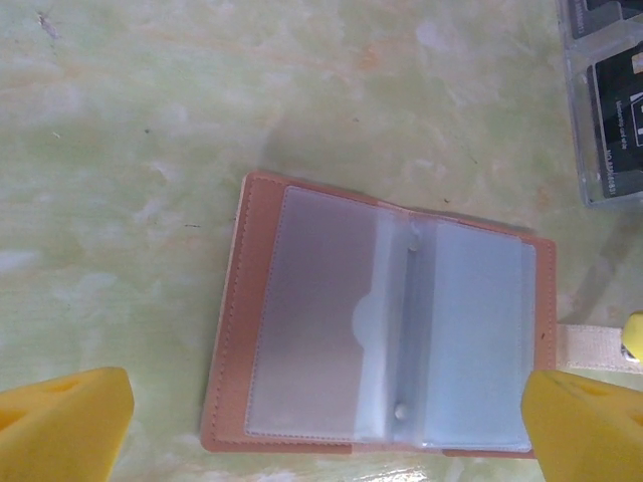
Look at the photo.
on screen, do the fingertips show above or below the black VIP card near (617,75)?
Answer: In the picture, the fingertips are below the black VIP card near (617,75).
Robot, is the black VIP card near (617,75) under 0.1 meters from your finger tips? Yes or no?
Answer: No
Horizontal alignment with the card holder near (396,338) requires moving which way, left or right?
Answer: Right, as far as I can tell.
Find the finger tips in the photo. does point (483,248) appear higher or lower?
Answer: Point (483,248) is higher in the photo.
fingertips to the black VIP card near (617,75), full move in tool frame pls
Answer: Shift 172 millimeters to the right, 45 millimeters up and 187 millimeters forward.
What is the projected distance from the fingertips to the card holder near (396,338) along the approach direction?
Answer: About 62 millimeters along the axis.
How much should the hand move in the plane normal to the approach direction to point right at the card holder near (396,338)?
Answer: In the tool frame, pointing the fingers straight at the card holder near (396,338) calls for a shift of 30 millimeters to the right and 49 millimeters down.
